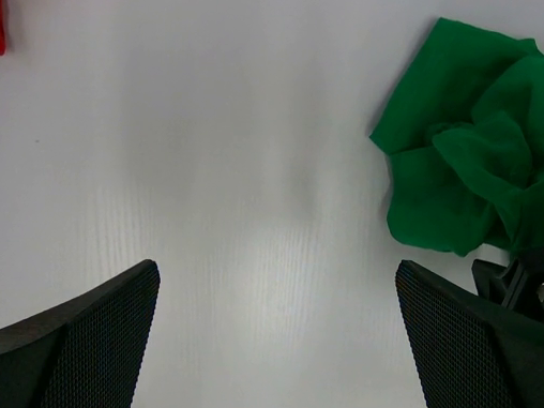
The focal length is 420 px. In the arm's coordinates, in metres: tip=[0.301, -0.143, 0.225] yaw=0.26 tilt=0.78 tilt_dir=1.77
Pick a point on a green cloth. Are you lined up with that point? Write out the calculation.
Green cloth: pixel (502, 137)
Going straight down, the gripper lands at: (262, 219)
Error right in the image ~ 0.151 m
Error up in the image ~ 0.061 m
Image right, in the arm's axes = (cos(yaw), sin(yaw)) = (cos(0.26), sin(0.26)) = (0.966, 0.257)
Image up, in the arm's axes = (-sin(yaw), cos(yaw)) = (-0.257, 0.966)
Move = error right * image right + error up * image up = 0.151 * (0.966, 0.257) + 0.061 * (-0.257, 0.966) = (0.130, 0.098) m
New position = tip + move = (0.301, -0.143) + (0.130, 0.098) = (0.431, -0.045) m
Distance to move = sqrt(0.130**2 + 0.098**2) = 0.163 m
Lined up (within 0.02 m)? 0.163 >= 0.02, so no
